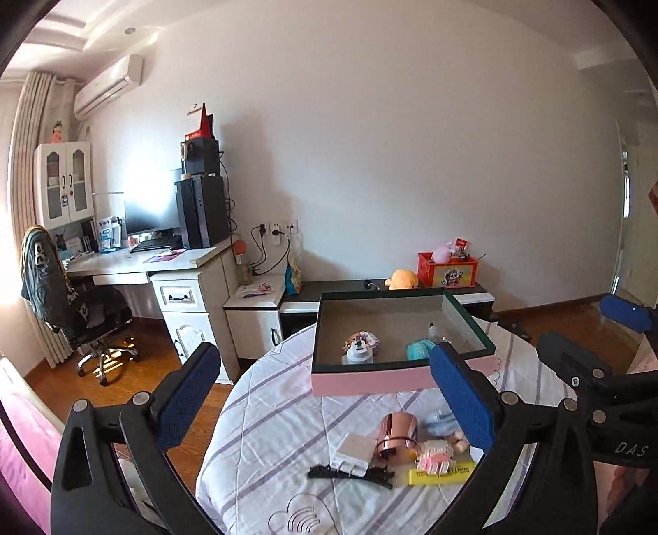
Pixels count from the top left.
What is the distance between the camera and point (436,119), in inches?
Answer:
49.0 in
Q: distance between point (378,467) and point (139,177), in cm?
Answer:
205.8 cm
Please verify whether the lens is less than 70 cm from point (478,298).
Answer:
no
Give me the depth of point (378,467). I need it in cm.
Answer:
21.0 cm
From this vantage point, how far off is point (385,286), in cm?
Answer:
140.3 cm
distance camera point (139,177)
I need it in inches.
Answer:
55.4 in
